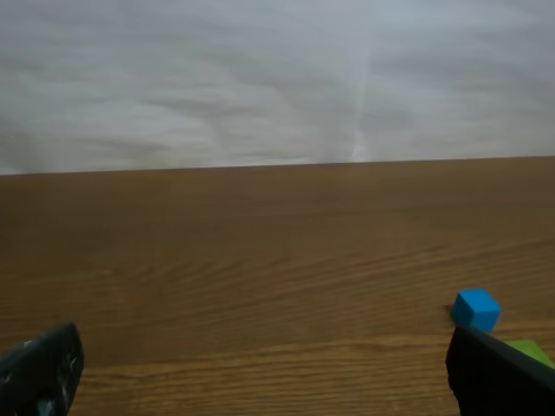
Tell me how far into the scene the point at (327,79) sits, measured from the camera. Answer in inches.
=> approx. 23.5 in
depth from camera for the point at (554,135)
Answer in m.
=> approx. 0.729 m
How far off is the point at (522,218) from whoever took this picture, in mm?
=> approx. 524 mm
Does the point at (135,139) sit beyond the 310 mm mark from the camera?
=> yes
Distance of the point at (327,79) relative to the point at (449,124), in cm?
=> approx. 24.5 cm
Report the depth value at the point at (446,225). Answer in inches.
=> approx. 19.7 in
